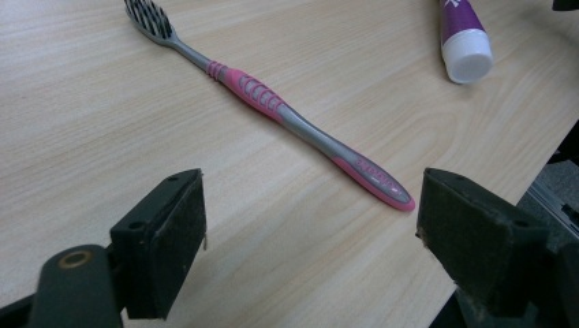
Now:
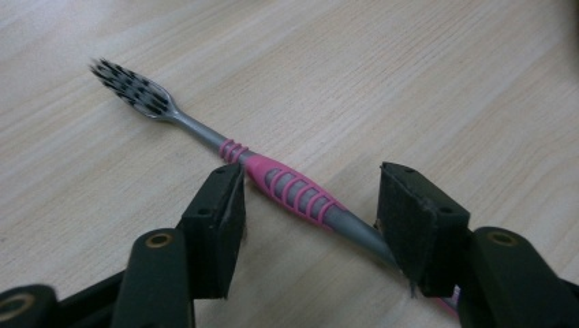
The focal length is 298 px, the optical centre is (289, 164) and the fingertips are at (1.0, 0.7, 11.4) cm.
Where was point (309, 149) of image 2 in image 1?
[270, 80]
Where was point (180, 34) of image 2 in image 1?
out of view
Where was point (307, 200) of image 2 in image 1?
[266, 98]
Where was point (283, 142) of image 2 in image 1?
[251, 73]
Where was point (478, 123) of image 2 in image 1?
[379, 86]
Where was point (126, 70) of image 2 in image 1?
[149, 1]
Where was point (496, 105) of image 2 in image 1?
[390, 79]
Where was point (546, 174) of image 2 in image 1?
[419, 119]
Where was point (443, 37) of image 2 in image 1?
[359, 38]
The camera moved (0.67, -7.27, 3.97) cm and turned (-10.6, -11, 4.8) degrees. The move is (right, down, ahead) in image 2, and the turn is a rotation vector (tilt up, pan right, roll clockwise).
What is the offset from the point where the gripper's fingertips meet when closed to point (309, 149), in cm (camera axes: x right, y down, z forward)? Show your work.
Same point in image 1: (270, 80)
Lens distortion: small
Corrected for the turn = (270, 80) rotated by (10.6, 11, -4.8) degrees = (318, 15)
Disparity in y = 15 - 149 = -134 px
Pixels from centre = 15 - 164 = -149 px
Depth = (focal length * move down - pixels from centre * move ahead) / disparity = (298 * (-7.27) - (-149) * 3.97) / (-134) = (-2166.46 - (-591.53)) / (-134) = -1574.93 / (-134) = 11.8 cm
Right of the camera = (x - centre x) * depth / focal length = (309 - 289) * 11.8 / 298 = 0.8 cm
Down from the camera = (y - centre y) * depth / focal length = (149 - 164) * 11.8 / 298 = -0.6 cm
Offset = (right, down, depth) - fingertips = (0.8, -0.6, 11.8) - (1.0, 0.7, 11.4) = (-0.2, -1.3, 0.4) cm
Between the fingers? maybe
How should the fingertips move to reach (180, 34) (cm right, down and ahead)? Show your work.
Same point in image 1: out of view, so can't triangulate
Depth ~ 13.3 cm
Right of the camera = (x - centre x) * depth / focal length = (180 - 289) * 13.3 / 298 = -4.9 cm
Down from the camera = (y - centre y) * depth / focal length = (34 - 164) * 13.3 / 298 = -5.8 cm
Offset = (right, down, depth) - fingertips = (-4.9, -5.8, 13.3) - (1.0, 0.7, 11.4) = (-5.9, -6.5, 1.9) cm
Between the fingers? no
